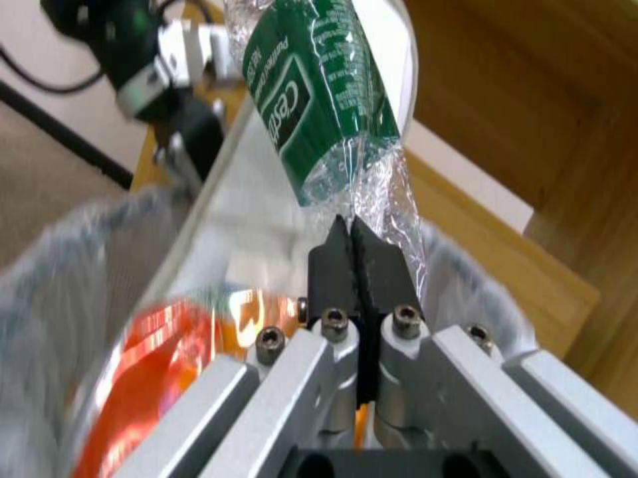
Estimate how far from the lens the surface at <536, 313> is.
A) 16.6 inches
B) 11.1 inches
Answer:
A
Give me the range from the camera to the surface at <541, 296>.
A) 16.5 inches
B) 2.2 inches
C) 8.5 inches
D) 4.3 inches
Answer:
A
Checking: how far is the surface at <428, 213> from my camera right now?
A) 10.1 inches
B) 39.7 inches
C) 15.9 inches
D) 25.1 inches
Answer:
C
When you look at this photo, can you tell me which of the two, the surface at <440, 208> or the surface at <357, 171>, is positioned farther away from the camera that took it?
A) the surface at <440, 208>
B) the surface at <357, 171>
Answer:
A
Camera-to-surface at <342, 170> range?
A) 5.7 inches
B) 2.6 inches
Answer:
A
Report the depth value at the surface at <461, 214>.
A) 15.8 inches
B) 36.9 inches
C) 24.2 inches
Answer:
A
